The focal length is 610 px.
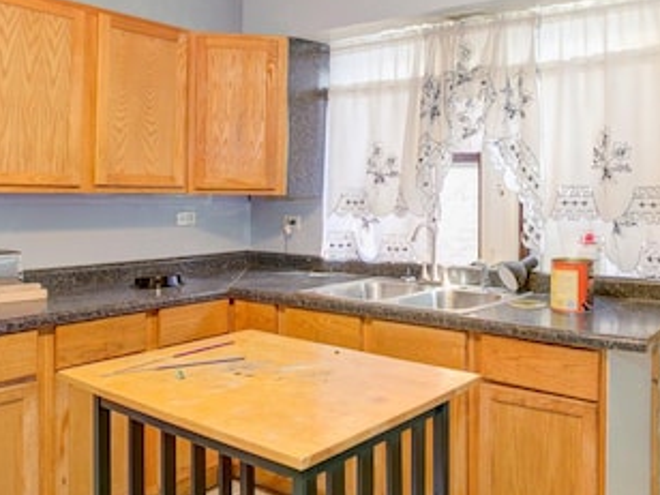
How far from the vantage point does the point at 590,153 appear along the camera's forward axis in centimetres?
235

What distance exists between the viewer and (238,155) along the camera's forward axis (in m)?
3.28

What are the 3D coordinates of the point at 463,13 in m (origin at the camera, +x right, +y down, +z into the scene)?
(0.61, -1.07, 2.64)

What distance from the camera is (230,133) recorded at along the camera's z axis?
326cm

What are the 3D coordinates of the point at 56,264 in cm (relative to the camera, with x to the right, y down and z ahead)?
(-121, 6, 320)

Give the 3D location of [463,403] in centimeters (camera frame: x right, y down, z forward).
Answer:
(50, 56, 222)

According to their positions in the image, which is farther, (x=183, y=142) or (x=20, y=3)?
(x=183, y=142)

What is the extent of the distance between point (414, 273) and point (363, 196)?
49 centimetres

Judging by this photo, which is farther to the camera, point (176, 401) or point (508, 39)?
point (508, 39)

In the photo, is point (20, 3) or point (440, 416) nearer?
point (440, 416)

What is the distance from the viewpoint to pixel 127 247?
3.44 meters

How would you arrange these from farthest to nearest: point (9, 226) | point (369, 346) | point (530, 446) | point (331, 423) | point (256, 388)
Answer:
point (9, 226), point (369, 346), point (530, 446), point (256, 388), point (331, 423)

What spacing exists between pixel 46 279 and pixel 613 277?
2512 millimetres

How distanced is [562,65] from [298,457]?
6.38ft

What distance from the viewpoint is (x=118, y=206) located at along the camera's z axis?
3386 millimetres

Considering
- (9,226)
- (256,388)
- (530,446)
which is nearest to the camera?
(256,388)

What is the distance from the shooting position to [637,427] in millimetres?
2034

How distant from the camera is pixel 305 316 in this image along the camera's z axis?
2.75 metres

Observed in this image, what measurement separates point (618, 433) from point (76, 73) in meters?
2.58

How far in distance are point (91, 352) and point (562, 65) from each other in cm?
220

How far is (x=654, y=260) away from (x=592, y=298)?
29cm

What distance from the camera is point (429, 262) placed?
9.71 feet

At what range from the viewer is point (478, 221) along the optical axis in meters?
2.82
